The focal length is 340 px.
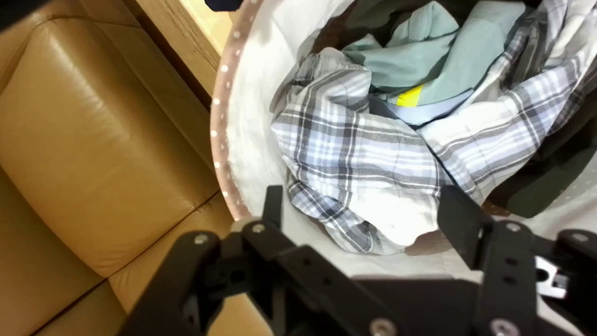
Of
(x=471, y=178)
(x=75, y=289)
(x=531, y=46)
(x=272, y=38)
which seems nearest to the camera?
(x=272, y=38)

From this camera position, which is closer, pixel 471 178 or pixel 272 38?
pixel 272 38

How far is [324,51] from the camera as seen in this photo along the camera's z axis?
0.39 meters

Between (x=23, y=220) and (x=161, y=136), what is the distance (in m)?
0.51

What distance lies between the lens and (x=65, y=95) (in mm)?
859

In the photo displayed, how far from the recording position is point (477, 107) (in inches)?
13.70

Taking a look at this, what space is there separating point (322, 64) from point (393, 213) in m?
0.18

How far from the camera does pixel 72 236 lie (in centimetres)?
100.9

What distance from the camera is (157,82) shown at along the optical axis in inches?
39.50

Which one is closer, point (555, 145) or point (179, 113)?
point (555, 145)

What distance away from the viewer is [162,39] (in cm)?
122.9

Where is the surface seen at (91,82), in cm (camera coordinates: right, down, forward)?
(-51.5, -21.4, 84.4)

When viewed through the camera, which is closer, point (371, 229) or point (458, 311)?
point (458, 311)

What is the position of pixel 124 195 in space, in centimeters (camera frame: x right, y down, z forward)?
(-46.4, 6.9, 90.2)

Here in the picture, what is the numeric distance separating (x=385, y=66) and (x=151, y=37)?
1.09m

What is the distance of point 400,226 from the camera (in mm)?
368

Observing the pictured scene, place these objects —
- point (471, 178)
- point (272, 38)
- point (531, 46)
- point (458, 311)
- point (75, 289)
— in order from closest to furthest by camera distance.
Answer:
point (458, 311), point (272, 38), point (531, 46), point (471, 178), point (75, 289)

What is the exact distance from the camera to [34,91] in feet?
2.90

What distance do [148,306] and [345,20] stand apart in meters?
0.39

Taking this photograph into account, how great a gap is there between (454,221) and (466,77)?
244 millimetres

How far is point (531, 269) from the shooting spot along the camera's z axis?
9.0 cm

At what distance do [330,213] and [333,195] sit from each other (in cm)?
2.2

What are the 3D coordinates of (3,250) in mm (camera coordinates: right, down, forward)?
(-801, 220, 925)
